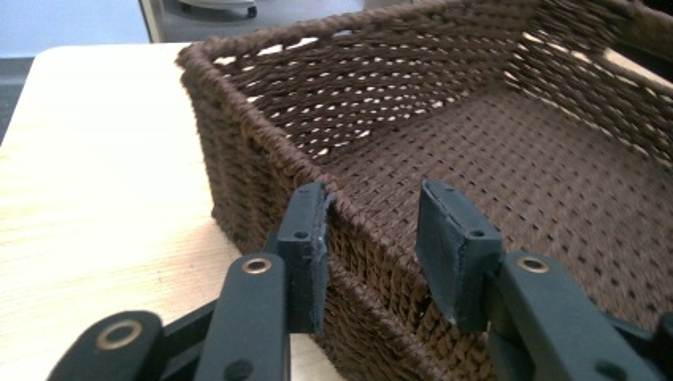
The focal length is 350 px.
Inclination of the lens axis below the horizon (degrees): 47
